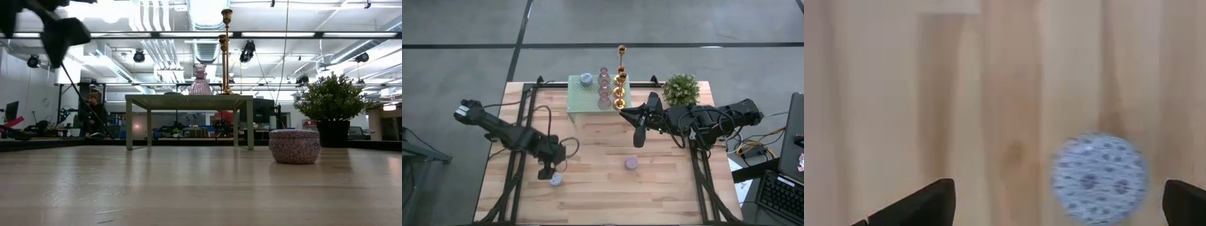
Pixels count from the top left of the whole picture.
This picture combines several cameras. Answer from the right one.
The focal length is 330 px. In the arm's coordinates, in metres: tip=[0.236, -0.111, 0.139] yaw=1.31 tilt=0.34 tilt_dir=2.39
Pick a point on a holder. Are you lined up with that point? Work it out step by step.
Holder: pixel (1099, 179)
Spot straight below the gripper: (1015, 151)
Offset right in the image ≈ 0.051 m
Offset up in the image ≈ -0.016 m
Image right, in the arm's axes = (cos(yaw), sin(yaw)) = (cos(1.31), sin(1.31)) = (0.258, 0.966)
Image up, in the arm's axes = (-sin(yaw), cos(yaw)) = (-0.966, 0.258)
Move = offset right * image right + offset up * image up = 0.051 * (0.258, 0.966) + (-0.016) * (-0.966, 0.258) = (0.029, 0.045) m
Goal = tip + move = (0.236, -0.111) + (0.029, 0.045) = (0.265, -0.066) m
Length of the move = sqrt(0.029^2 + 0.045^2) = 0.054 m
Lined up (within 0.02 m)? 0.054 >= 0.02, so no
